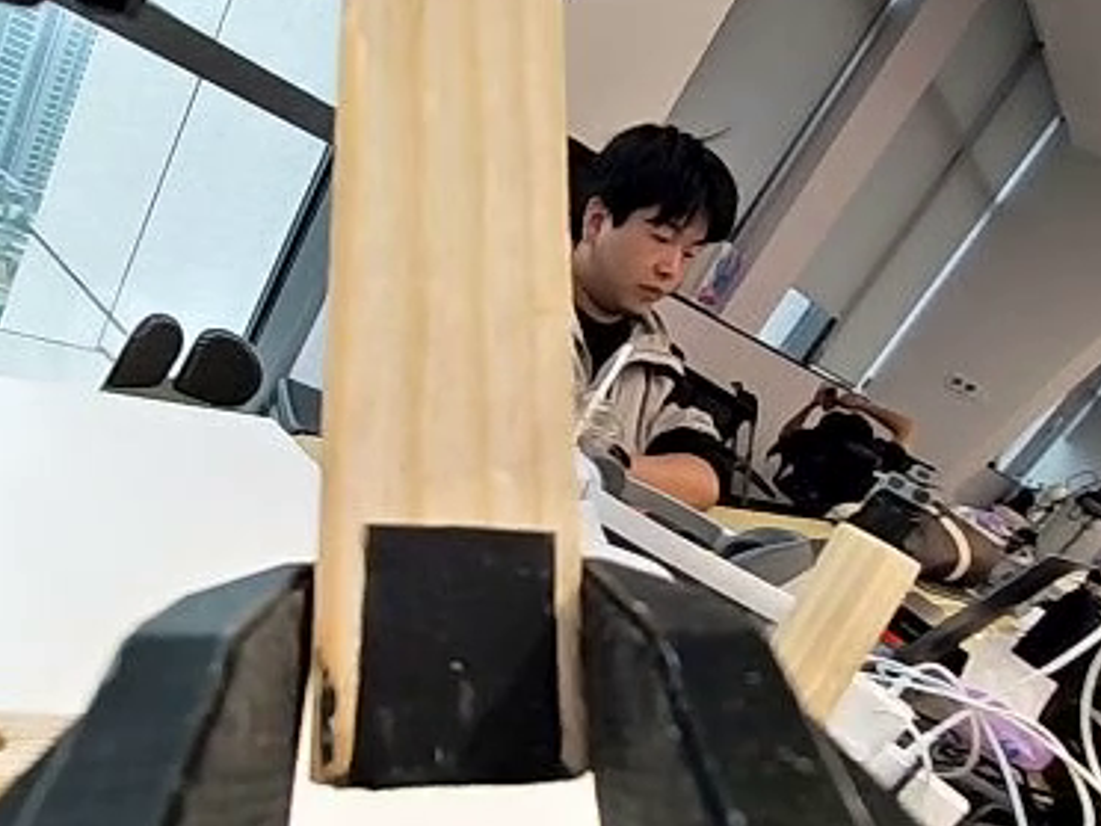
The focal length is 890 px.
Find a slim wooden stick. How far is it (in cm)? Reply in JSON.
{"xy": [451, 282], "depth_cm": 10.8}
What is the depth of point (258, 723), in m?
0.08
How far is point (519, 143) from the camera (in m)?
0.11
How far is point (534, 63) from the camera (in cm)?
11.7
